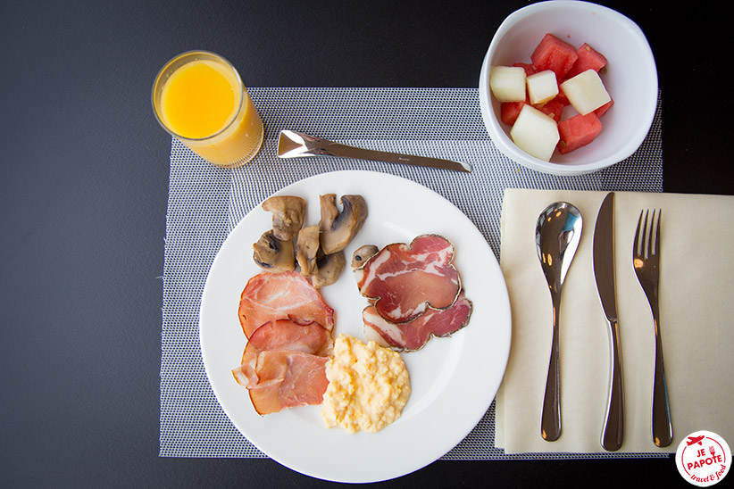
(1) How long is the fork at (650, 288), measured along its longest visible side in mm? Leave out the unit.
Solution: 200
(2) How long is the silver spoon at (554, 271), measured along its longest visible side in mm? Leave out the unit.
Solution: 204
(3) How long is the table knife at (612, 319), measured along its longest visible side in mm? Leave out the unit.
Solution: 213
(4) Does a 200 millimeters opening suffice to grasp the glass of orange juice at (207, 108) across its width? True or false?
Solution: True.
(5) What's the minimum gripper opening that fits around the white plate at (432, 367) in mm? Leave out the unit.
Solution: 257
